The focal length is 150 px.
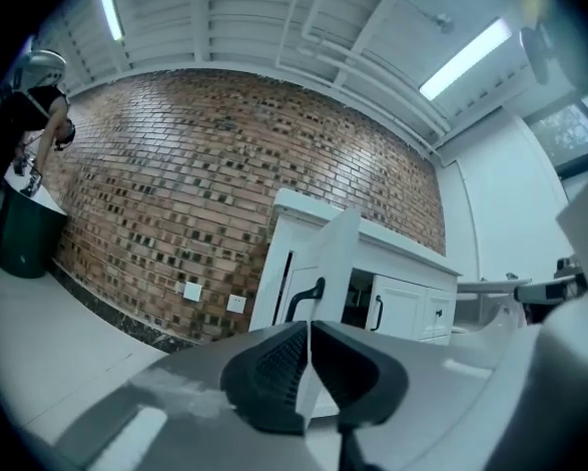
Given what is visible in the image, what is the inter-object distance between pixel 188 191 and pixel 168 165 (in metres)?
0.279

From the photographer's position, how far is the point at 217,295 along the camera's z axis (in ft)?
2.318

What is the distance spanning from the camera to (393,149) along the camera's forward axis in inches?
50.79

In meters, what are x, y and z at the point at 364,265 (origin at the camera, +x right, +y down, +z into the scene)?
(0.213, 0.089, 0.427)

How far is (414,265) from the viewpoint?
1.573 feet

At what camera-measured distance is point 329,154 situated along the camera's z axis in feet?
3.491

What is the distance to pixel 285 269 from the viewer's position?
37.4 cm

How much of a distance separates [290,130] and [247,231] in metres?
0.849

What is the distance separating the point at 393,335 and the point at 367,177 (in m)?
1.099

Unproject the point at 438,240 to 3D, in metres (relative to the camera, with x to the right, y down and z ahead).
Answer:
(1.493, 0.031, 1.192)

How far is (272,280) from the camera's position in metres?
0.360

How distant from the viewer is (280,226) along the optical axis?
0.393 m

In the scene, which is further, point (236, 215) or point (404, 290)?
point (236, 215)

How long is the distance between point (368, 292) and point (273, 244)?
373 millimetres

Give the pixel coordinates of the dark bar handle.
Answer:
(305, 297)

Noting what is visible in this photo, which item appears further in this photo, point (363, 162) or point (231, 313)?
point (363, 162)

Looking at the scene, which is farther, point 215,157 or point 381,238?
point 215,157

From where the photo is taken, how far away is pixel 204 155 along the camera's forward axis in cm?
86.1
